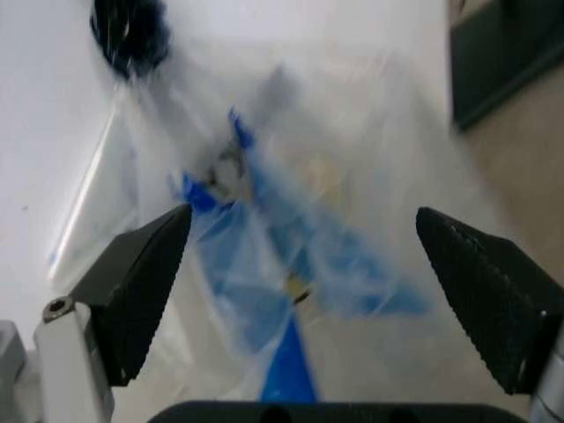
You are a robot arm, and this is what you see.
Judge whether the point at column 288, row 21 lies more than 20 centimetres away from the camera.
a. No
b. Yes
b. Yes
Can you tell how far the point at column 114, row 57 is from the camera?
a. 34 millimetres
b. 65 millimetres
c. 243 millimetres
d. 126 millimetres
c. 243 millimetres
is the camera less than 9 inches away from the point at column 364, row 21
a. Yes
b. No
b. No
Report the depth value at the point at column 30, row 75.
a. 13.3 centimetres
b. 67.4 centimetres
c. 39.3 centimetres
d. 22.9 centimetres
d. 22.9 centimetres
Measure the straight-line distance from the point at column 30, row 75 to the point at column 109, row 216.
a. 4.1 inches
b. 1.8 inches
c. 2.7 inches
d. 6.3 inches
a. 4.1 inches
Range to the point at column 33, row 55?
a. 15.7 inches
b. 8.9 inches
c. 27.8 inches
b. 8.9 inches
